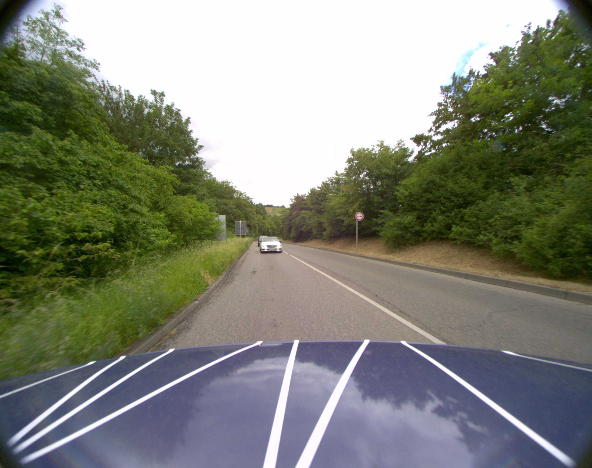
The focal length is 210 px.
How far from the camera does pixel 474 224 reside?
8.24 metres

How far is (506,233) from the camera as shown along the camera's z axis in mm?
6826

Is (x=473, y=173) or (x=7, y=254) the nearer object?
(x=7, y=254)

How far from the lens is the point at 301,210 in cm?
4388

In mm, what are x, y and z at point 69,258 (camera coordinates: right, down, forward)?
(-4027, 388, 3670)

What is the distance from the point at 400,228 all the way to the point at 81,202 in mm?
12869

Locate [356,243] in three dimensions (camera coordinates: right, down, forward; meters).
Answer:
(5.31, 0.66, 18.73)

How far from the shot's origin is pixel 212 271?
714 centimetres

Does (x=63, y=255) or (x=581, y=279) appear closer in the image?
(x=63, y=255)

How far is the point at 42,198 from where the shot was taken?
12.9 ft

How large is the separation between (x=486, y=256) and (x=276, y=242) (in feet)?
50.7

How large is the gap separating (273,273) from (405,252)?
7.77 metres

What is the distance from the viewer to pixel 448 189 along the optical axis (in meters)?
9.28

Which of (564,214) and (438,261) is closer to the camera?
(564,214)

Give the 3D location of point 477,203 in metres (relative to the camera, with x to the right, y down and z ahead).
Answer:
(7.86, -1.42, 9.05)

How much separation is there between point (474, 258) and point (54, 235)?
11.9 m

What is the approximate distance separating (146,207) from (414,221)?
12210 mm

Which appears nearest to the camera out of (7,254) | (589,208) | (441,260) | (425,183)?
(7,254)

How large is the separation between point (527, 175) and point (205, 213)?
17.6 m

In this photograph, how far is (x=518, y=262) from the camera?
6.18 meters

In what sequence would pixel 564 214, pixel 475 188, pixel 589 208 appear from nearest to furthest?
pixel 589 208 < pixel 564 214 < pixel 475 188

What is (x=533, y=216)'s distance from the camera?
6540 mm

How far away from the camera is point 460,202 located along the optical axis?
874 centimetres
